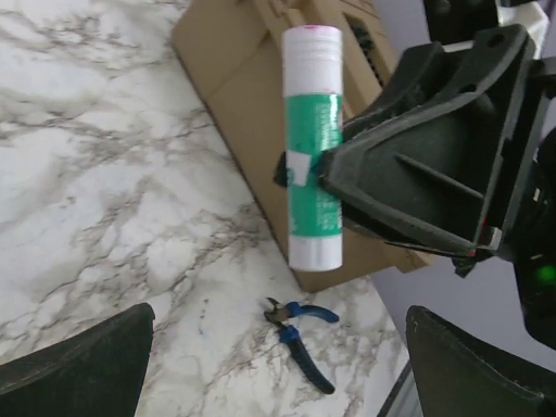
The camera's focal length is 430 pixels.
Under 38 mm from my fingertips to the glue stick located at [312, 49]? No
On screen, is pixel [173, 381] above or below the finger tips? Below
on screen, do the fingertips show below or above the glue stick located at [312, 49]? Below
